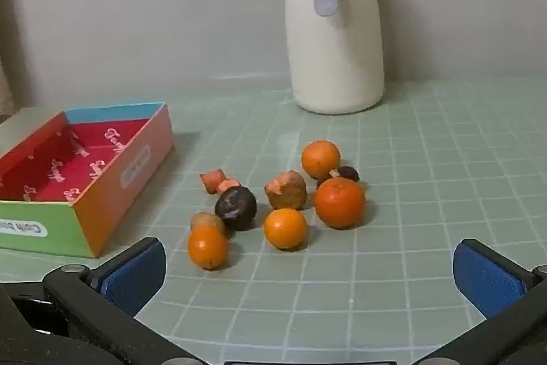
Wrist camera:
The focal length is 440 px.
<question>Give your best guess for how wide the dark round fruit at pixel (234, 208) is. Give it in centimetres. No need to be exact. Format: JSON</question>
<answer>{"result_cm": 4}</answer>
<question>Depth reading at the dark round fruit at pixel (234, 208)? Give it in centimetres. No need to be exact. Format: JSON</question>
<answer>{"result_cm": 36}</answer>
<question>If I'm looking through this camera, how far away is the colourful box? Give it in centimetres. No need to be exact. Format: JSON</question>
<answer>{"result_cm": 45}</answer>
